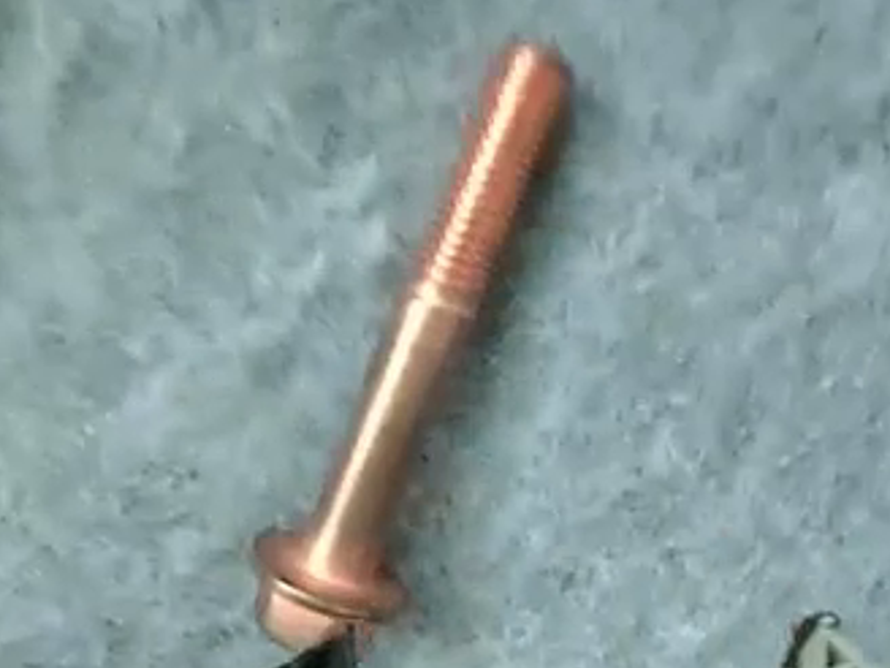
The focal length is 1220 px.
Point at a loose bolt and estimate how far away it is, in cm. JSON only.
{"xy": [405, 357], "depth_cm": 14.0}
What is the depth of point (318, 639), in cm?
14.6
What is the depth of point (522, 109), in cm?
13.1
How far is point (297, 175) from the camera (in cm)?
14.2
